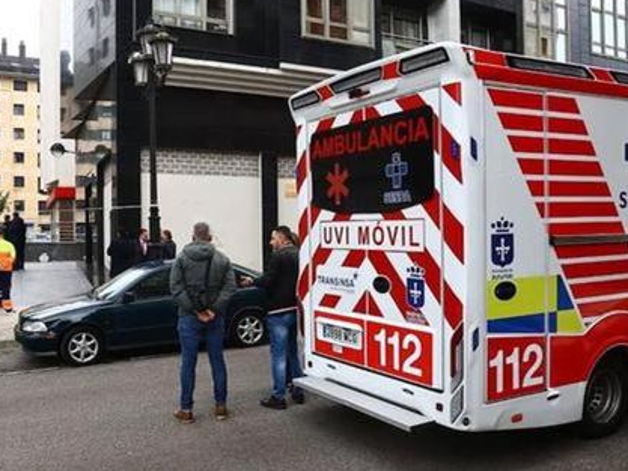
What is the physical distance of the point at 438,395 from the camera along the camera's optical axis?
5084 millimetres

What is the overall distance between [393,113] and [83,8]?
62.7 feet

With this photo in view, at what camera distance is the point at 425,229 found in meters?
5.24

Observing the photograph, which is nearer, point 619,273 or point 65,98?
point 619,273

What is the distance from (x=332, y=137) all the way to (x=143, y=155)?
12761 millimetres

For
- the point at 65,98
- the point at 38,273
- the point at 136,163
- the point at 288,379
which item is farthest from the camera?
the point at 65,98

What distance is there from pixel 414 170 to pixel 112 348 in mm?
6195

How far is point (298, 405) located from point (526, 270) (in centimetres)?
293

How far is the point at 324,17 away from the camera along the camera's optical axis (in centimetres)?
2092

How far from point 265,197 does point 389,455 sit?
14691mm

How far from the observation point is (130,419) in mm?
6684

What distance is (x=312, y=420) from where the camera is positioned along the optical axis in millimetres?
6517

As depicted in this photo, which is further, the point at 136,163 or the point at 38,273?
the point at 38,273

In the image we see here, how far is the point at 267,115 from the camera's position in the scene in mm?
20097

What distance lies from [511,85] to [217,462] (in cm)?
348

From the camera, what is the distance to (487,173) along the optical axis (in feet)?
16.3

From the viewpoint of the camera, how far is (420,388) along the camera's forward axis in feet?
17.3

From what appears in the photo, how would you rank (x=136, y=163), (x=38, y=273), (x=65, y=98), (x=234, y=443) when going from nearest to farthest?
(x=234, y=443) < (x=136, y=163) < (x=38, y=273) < (x=65, y=98)

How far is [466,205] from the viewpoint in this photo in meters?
4.90

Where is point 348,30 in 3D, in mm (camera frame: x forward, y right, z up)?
(21336, 981, 5902)

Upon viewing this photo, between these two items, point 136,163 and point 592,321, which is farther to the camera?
point 136,163

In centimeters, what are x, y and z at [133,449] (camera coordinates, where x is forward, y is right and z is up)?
(573, -148, -175)

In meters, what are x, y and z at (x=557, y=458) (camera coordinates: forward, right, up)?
(5.43, 1.84, -1.69)
